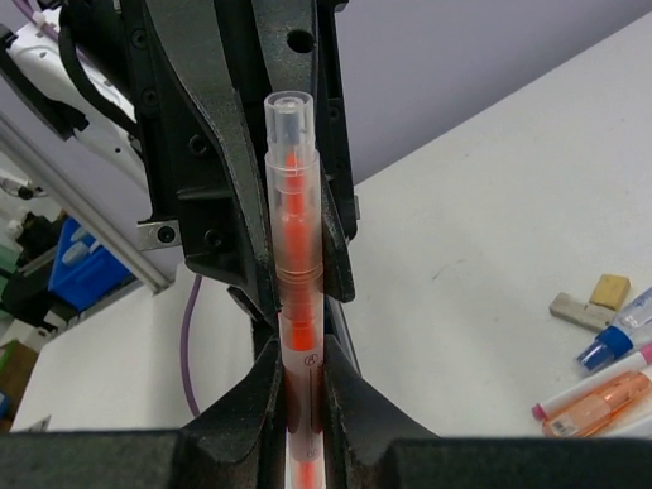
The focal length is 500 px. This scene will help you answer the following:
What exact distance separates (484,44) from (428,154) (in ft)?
0.580

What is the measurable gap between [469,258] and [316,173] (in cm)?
48.8

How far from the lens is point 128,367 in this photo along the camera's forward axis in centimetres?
74.1

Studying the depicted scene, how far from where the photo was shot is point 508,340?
1.506ft

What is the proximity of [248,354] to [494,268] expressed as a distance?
31.1 centimetres

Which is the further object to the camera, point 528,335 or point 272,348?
point 528,335

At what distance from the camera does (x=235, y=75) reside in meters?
0.144

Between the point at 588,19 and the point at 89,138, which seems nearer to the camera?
the point at 89,138

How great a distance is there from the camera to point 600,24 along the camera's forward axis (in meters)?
0.751

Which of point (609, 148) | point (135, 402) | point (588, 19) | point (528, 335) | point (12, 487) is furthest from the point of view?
point (588, 19)

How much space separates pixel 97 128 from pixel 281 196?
0.430 m

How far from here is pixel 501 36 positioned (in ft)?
2.416

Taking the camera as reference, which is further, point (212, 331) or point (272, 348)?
point (212, 331)

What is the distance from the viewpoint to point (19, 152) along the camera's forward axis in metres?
0.682

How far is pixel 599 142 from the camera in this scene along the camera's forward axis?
583 millimetres

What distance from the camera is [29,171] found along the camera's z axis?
695 mm

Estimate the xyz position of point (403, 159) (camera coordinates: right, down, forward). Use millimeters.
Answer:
(117, -127, 762)

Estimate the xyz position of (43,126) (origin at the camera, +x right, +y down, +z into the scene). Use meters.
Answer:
(-0.392, -0.163, 0.682)

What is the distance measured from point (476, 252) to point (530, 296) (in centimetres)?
9.1

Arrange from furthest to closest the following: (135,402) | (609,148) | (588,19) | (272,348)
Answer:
1. (588,19)
2. (135,402)
3. (609,148)
4. (272,348)

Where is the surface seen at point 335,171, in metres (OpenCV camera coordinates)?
(0.003, -0.026, 0.177)

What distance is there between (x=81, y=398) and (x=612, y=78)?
875 mm

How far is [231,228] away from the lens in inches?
6.02
